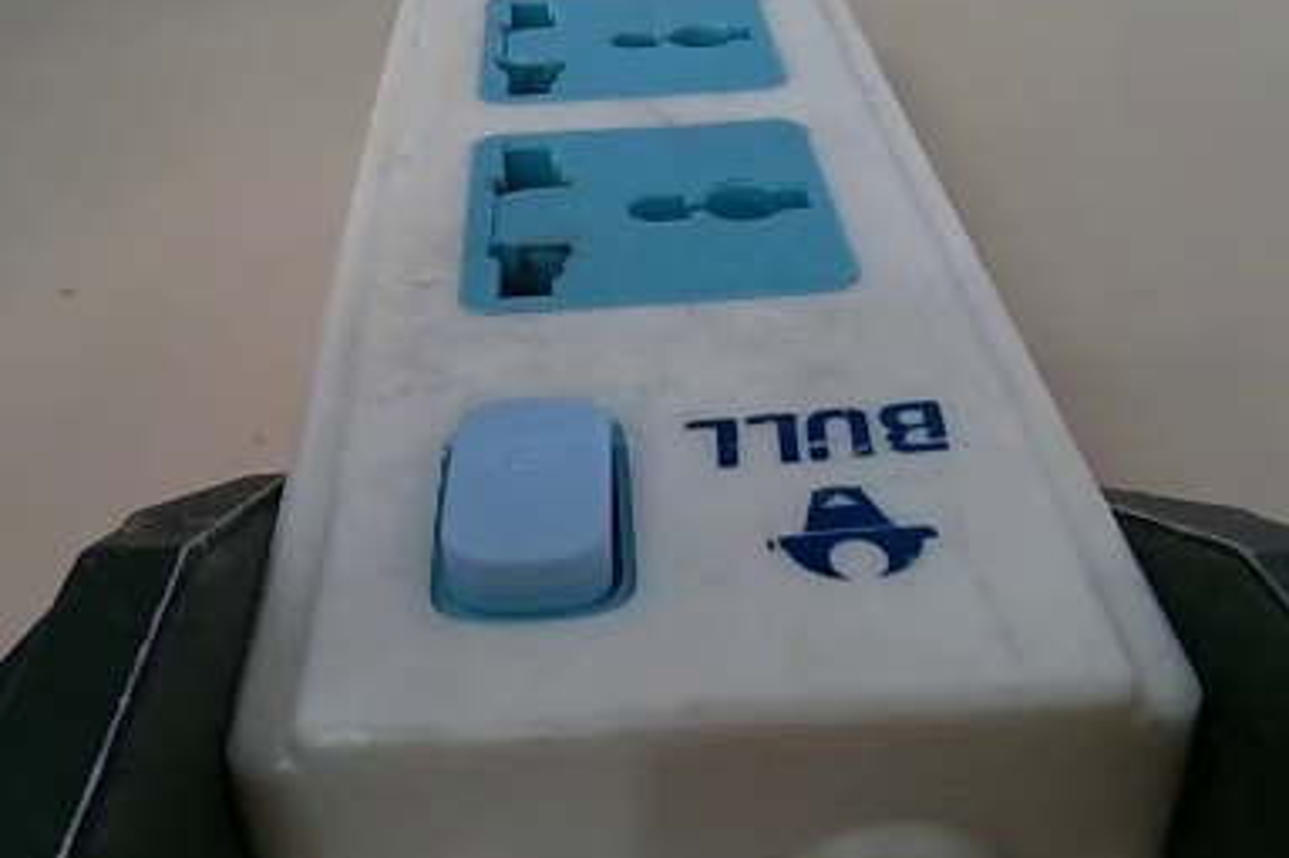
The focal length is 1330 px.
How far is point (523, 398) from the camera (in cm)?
9.3
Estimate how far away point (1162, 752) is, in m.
0.07
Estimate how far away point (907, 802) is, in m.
0.07
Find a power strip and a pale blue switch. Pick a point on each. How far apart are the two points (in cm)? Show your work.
Power strip: pixel (708, 624), depth ≈ 7.6 cm
Pale blue switch: pixel (530, 516), depth ≈ 8.0 cm
Gap across the image ≈ 1.2 cm
Depth gap = 8.0 - 7.6 = 0.4 cm
Distance = sqrt(gap across the image^2 + depth gap^2) = sqrt(1.2^2 + 0.4^2) = 1.3 cm
